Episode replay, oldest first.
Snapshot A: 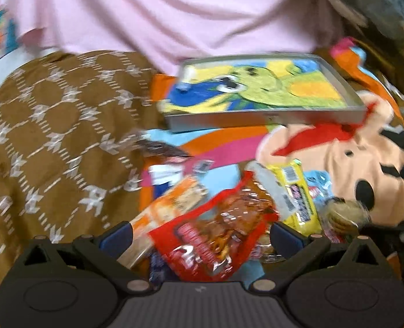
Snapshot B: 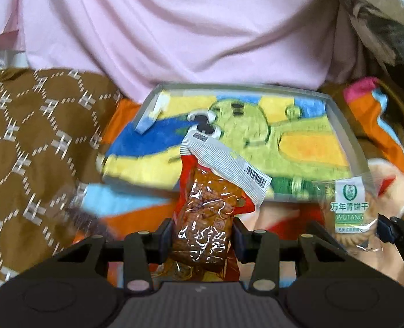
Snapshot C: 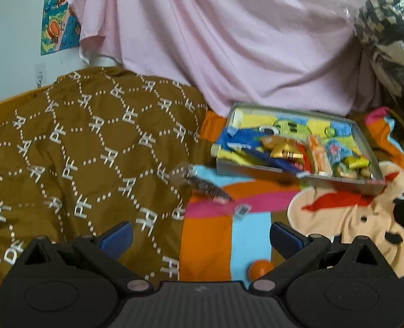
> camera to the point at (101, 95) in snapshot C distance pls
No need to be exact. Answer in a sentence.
The depth of the point at (101, 95) in snapshot C is 39 cm.
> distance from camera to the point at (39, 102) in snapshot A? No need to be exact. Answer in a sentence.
The camera is separated from the point at (39, 102) in snapshot A by 29 cm.
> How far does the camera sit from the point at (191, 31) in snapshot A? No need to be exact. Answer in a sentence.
Looking through the camera, the point at (191, 31) in snapshot A is about 47 cm away.
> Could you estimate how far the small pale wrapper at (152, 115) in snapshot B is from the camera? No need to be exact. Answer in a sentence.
The depth of the small pale wrapper at (152, 115) in snapshot B is 37 cm.
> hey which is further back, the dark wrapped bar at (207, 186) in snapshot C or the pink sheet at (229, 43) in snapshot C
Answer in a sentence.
Of the dark wrapped bar at (207, 186) in snapshot C and the pink sheet at (229, 43) in snapshot C, the one farther from the camera is the pink sheet.
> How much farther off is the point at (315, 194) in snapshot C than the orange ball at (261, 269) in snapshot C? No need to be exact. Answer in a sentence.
The depth offset of the point at (315, 194) in snapshot C relative to the orange ball at (261, 269) in snapshot C is 11 cm.
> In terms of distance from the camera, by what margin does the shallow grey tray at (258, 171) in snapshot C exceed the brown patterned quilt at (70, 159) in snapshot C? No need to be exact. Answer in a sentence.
The shallow grey tray at (258, 171) in snapshot C sits deeper in the scene than the brown patterned quilt at (70, 159) in snapshot C, by 7 cm.
